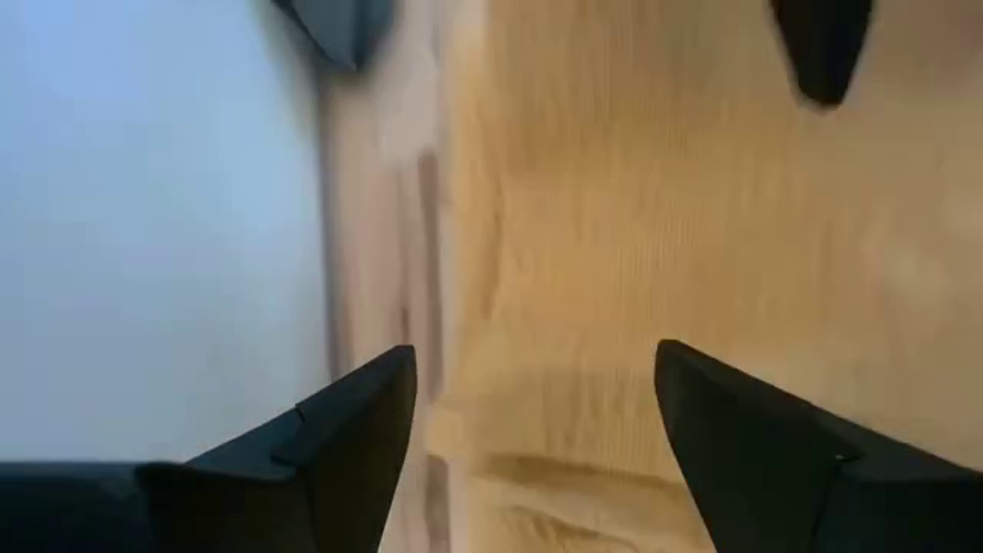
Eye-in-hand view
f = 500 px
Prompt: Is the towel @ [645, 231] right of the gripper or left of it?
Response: right

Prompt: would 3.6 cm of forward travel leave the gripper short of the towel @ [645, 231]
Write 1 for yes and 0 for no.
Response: 1

